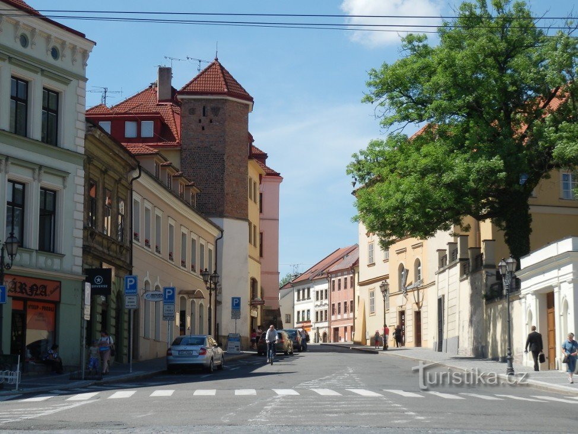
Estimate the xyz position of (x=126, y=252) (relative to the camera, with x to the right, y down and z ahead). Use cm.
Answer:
(-694, 152, 3944)

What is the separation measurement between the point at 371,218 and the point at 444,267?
13624 millimetres

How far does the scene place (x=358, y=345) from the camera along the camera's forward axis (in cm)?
7800

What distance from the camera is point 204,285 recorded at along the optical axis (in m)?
59.1

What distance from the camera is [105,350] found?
3008 cm

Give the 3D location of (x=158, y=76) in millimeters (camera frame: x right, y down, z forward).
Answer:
(-10512, -11350, 74750)

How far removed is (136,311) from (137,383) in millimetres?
13881

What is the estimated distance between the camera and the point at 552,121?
125ft

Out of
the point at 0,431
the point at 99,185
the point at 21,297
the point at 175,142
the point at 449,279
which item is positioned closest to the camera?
the point at 0,431

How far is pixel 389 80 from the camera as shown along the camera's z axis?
1608 inches

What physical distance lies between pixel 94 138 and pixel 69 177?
8.06ft

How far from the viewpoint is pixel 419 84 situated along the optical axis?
40750 millimetres

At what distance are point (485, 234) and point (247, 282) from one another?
2199 centimetres

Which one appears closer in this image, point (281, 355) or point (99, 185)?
point (99, 185)

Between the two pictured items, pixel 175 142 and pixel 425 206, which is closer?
pixel 425 206

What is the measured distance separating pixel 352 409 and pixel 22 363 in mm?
15650

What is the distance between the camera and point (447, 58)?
128 ft

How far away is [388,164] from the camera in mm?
40594

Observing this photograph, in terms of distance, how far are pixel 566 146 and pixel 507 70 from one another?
510cm

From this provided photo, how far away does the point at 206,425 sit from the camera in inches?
549

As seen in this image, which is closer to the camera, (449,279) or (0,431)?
(0,431)

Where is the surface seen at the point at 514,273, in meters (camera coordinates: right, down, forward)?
(9.01, 2.26, 37.06)

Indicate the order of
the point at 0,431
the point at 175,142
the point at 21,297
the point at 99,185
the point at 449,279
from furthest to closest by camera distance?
the point at 175,142 → the point at 449,279 → the point at 99,185 → the point at 21,297 → the point at 0,431
